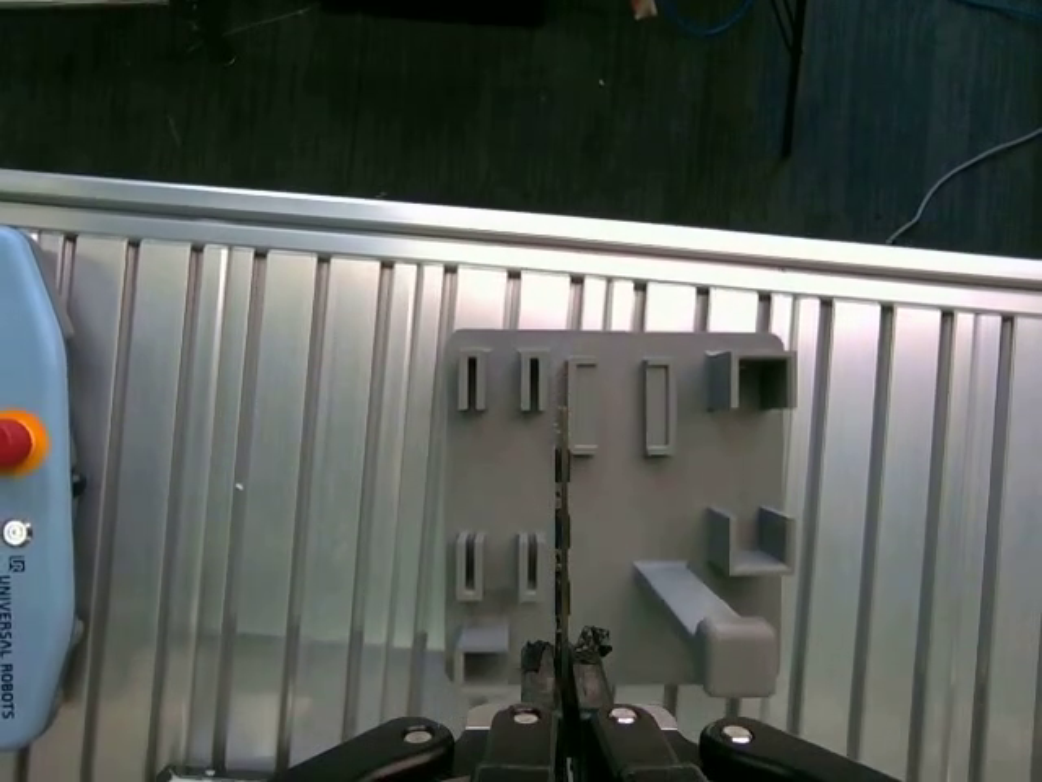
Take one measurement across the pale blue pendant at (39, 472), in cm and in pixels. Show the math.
Real size ≈ 26.8 cm
Endpoints: (39, 258), (39, 737)
Apparent size = 737 − 258 = 479 px
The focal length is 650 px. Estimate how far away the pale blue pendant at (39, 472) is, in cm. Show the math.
Distance from the camera = focal length × real size / apparent size = 650 × 26.8 / 479 = 36.4 cm
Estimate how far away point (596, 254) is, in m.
0.403
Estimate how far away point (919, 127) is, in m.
1.251
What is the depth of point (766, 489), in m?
0.396
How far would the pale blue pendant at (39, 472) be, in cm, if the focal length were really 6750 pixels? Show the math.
Distance from the camera = focal length × real size / apparent size = 6750 × 26.8 / 479 = 377.7 cm
